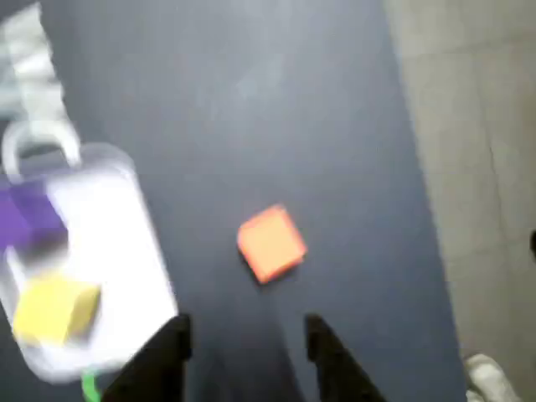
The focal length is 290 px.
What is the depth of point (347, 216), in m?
0.15
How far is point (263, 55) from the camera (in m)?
0.13
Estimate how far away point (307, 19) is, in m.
0.13
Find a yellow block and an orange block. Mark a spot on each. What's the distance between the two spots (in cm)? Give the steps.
Yellow block: at (56, 306), depth: about 12.6 cm
Orange block: at (272, 246), depth: about 13.1 cm
Offset in the image plane: about 9.7 cm
Depth offset = 13.1 - 12.6 = 0.5 cm
Total distance = sqrt(offset in the image plane^2 + depth offset^2) = sqrt(9.7^2 + 0.5^2) = 9.7 cm
